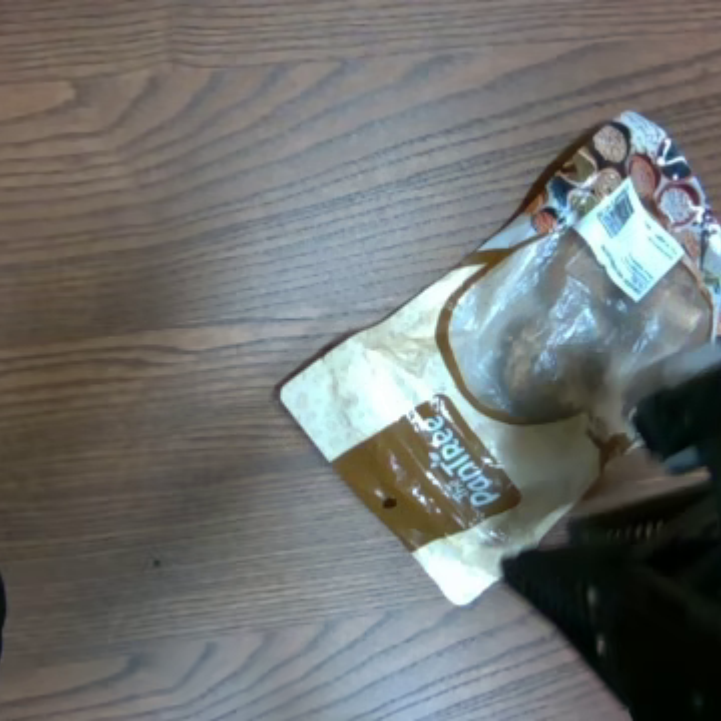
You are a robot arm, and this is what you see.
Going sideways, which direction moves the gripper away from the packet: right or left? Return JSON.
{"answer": "left"}
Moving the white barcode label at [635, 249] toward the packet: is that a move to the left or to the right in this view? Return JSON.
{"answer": "left"}
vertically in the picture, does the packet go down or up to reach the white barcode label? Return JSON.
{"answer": "up"}
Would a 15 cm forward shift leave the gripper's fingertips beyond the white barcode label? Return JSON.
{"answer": false}
